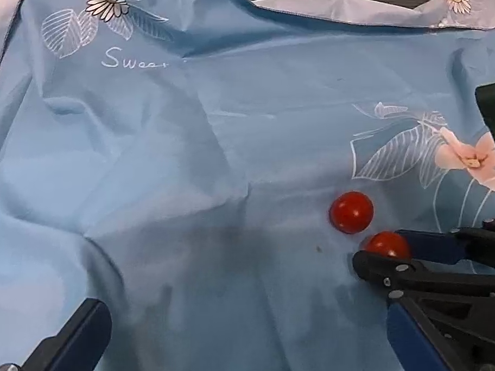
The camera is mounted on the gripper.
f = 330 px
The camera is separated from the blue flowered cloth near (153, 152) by 22.9 cm.
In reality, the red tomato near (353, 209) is 3.1 cm wide.
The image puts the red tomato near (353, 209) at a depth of 21.7 cm.
